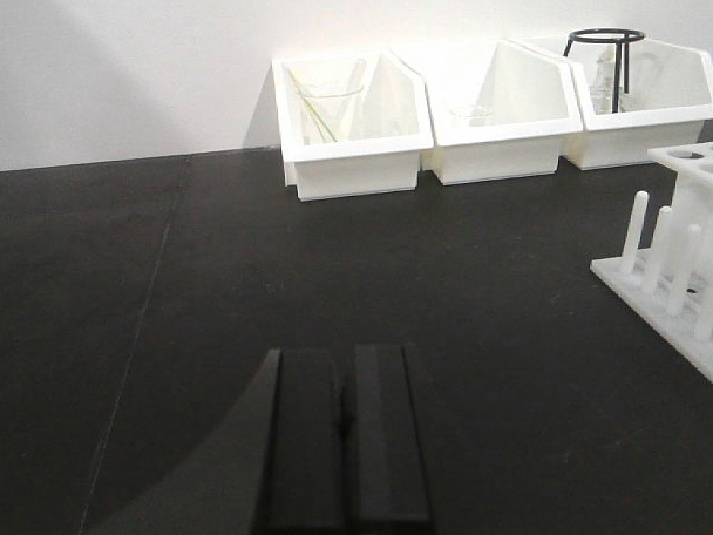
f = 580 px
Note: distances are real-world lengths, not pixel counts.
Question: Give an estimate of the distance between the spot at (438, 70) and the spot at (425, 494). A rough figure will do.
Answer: 30 inches.

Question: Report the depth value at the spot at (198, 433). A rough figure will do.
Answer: 13 inches.

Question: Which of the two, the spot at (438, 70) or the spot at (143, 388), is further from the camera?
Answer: The spot at (438, 70).

